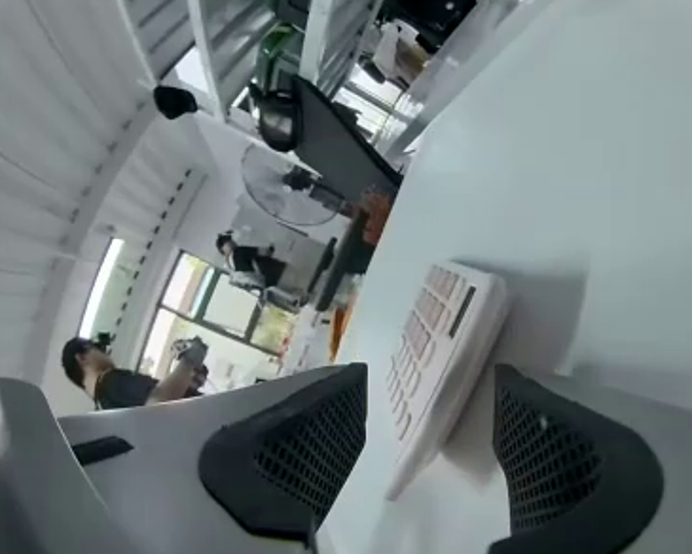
I want to know how far the calculator seen at [442, 342] is from the camera.
=> Around 0.5 feet.
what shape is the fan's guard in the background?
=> round
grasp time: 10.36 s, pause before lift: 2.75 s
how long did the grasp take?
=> the grasp took 10.36 s.
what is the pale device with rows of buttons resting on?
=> it's resting on the white tabletop.
Which is farther out, pixel [268, 363] or pixel [531, 190]?
=> Pixel [268, 363] is the more distant one.
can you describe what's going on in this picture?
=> a gripper with two dark, textured fingers is reaching toward a pale keypad device on a white tabletop. the view is tilted, and behind the table there's a bright room with a fan, windows and a couple of people in dark tops.
